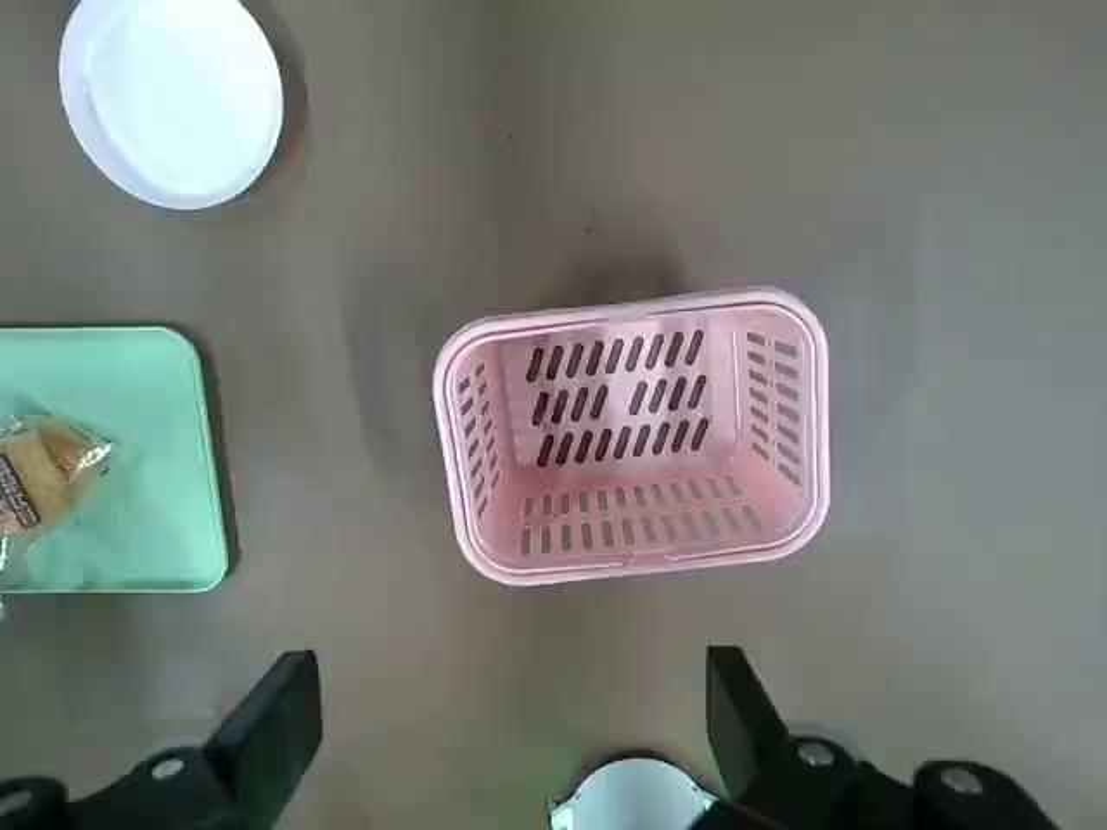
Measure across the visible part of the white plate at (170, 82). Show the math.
Actual size ≈ 18.5 cm
Edge pixels: (64, 104), (282, 104)
Size in pixels = 282 - 64 = 218 px
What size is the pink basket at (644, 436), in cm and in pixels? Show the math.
Actual size ≈ 27.3 cm
Edge pixels: (445, 460), (826, 416)
Size in pixels = √((826 - 445)² + (460 - 416)²) = 384 px
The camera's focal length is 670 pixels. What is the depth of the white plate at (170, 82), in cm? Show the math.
Depth = focal length · actual size / size in pixels = 670 · 18.5 / 218 = 56.9 cm
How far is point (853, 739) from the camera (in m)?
0.71
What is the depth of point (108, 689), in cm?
71.2
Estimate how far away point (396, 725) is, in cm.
71.4
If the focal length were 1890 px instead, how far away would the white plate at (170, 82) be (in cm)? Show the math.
Depth = focal length · actual size / size in pixels = 1890 · 18.5 / 218 = 160.4 cm
